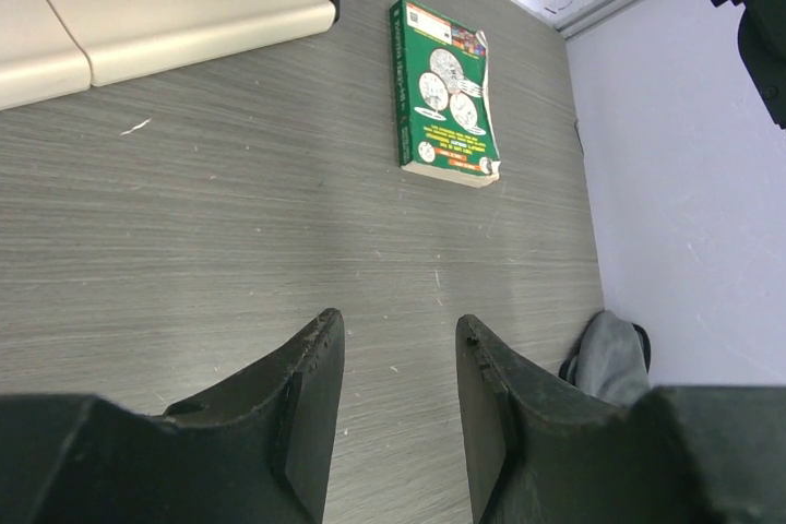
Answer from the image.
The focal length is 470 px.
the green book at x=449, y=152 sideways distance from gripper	2.0 in to the right
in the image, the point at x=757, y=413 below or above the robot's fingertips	below
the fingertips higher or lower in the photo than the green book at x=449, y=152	lower
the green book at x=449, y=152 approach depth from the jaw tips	13.9 in
